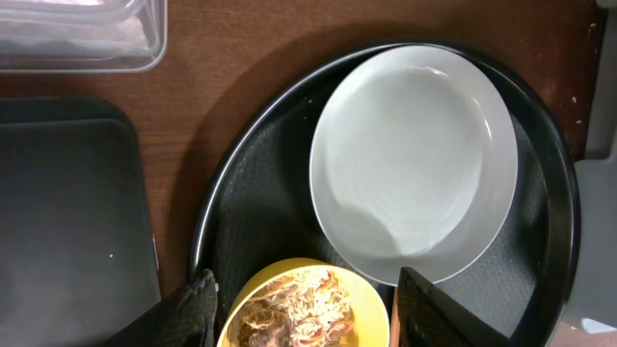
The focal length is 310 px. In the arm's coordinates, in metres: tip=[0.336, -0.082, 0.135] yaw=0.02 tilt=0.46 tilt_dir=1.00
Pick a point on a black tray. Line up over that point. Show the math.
Black tray: pixel (257, 226)
Where the gripper would land: (255, 204)
Offset right in the image ≈ 0.002 m
Offset up in the image ≈ -0.017 m
Image right, in the arm's axes = (cos(yaw), sin(yaw)) = (cos(0.02), sin(0.02)) = (1.000, 0.020)
Image up, in the arm's axes = (-sin(yaw), cos(yaw)) = (-0.020, 1.000)
Move = offset right × image right + offset up × image up = 0.002 × (1.000, 0.020) + (-0.017) × (-0.020, 1.000) = (0.002, -0.017) m
New position = tip + move = (0.336, -0.082) + (0.002, -0.017) = (0.338, -0.099) m
Distance to move = √(0.002² + (-0.017)²) = 0.017 m
Lined up already (within 0.02 m)? 0.017 < 0.02, so yes
